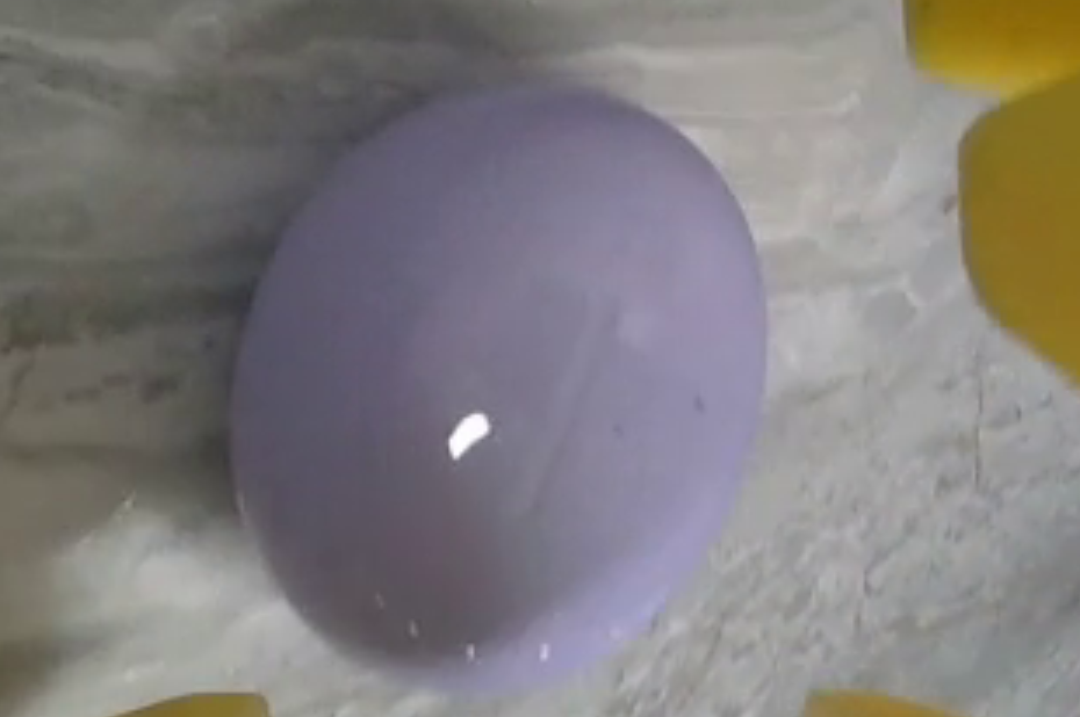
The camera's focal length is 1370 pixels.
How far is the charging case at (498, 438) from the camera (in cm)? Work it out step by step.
True size: about 4.6 cm
Endpoints: (498, 92), (498, 687)
Size in the image = 687 - 92 = 595 px
Depth = focal length * true size / size in the image = 1370 * 4.6 / 595 = 10.6 cm
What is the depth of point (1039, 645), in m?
0.218
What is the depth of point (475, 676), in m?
0.106
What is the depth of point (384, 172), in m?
0.100
